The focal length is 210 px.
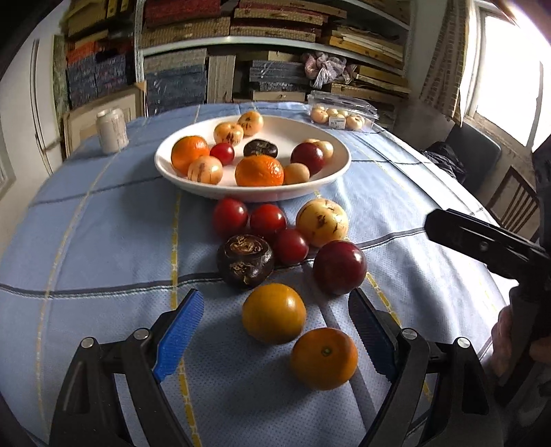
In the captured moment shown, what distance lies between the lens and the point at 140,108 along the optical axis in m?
0.894

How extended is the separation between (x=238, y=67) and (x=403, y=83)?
4.113ft

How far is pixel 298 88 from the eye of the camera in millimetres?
1152

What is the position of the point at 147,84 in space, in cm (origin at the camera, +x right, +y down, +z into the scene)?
(-79.2, -91.5, 87.0)

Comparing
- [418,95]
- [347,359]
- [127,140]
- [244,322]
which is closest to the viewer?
[347,359]

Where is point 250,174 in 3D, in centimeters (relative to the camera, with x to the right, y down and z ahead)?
(-2.3, -5.3, 18.3)

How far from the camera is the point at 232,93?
114.4 centimetres

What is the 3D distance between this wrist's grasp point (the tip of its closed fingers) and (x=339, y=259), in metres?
0.047

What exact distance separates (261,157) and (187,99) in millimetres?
1275

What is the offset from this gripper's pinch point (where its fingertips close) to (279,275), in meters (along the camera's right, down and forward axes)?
(0.003, -0.003, 0.032)

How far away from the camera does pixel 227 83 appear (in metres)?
1.059

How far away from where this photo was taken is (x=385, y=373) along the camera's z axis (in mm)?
61

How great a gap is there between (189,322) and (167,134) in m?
0.415

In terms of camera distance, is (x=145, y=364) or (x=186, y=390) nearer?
(x=145, y=364)

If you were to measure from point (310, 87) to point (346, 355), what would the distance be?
59.33 inches

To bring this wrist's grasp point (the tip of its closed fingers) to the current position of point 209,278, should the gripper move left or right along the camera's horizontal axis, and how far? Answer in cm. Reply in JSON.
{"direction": "left", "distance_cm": 5.1}

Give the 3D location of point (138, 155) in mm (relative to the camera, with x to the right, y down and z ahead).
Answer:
(-242, -138, 295)

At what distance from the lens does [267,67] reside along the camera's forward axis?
1.013 metres

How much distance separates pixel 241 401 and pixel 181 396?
0.123 feet

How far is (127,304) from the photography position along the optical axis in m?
0.127

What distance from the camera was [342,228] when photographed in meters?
0.162

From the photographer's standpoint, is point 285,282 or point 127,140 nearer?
point 285,282

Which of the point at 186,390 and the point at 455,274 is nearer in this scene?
the point at 186,390

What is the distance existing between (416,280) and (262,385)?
0.161 meters

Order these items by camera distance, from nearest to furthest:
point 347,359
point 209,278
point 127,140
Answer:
1. point 347,359
2. point 209,278
3. point 127,140

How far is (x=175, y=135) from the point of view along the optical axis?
26.8 cm

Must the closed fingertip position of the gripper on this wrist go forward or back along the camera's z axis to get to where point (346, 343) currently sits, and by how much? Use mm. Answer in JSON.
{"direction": "back", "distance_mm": 38}
